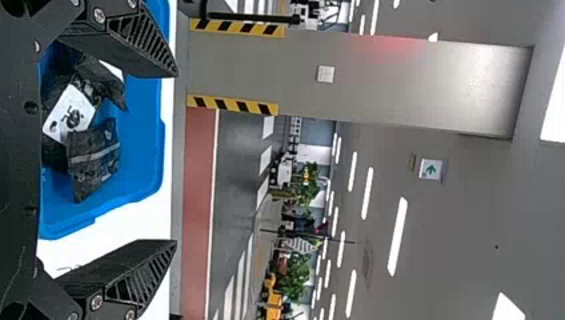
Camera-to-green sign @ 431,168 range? Around 3.31 m
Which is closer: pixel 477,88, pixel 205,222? Pixel 477,88
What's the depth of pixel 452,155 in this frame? Around 3.21 m
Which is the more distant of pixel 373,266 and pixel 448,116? Pixel 373,266
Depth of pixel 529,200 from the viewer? Around 2.04 m
